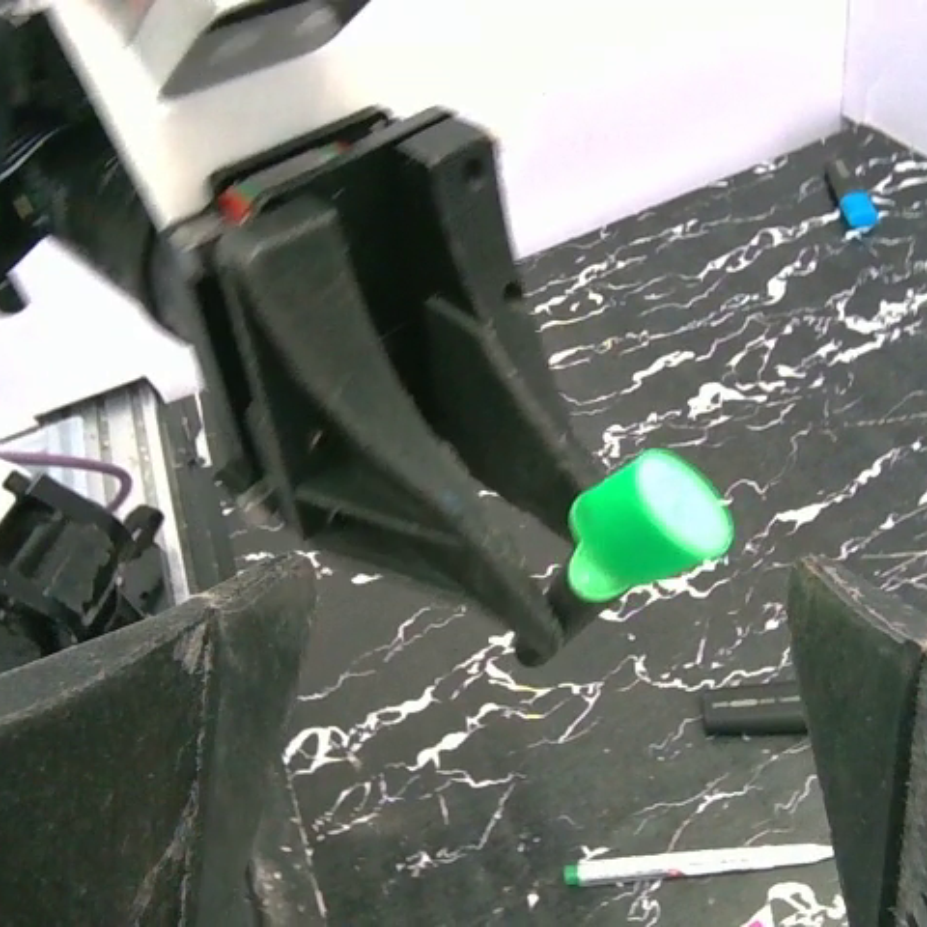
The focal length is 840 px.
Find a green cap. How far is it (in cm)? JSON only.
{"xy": [647, 522], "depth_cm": 16.9}
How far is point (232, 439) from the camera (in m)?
0.214
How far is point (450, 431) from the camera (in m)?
0.243
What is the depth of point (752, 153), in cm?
84.5
